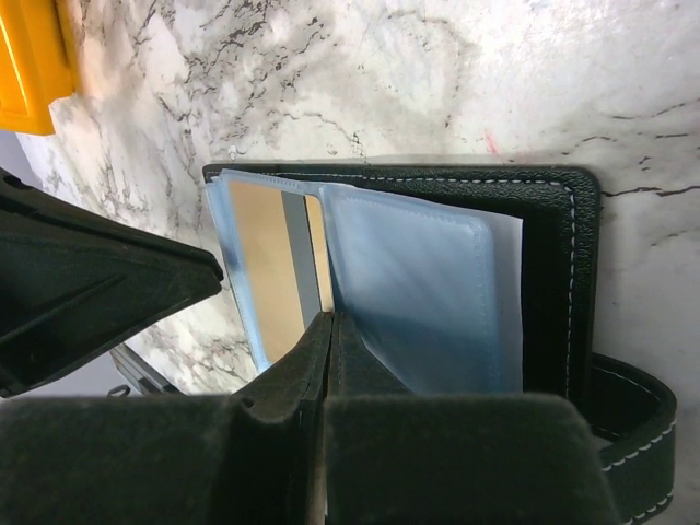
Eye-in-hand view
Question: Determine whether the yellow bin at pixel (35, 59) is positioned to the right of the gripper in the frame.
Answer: No.

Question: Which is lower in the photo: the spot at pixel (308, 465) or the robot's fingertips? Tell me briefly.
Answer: The spot at pixel (308, 465) is lower in the photo.

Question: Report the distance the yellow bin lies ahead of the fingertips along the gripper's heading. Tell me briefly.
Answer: The yellow bin: 175 millimeters.

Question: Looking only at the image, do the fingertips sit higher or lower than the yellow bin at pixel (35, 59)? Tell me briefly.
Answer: In the image, the fingertips appear lower than the yellow bin at pixel (35, 59).

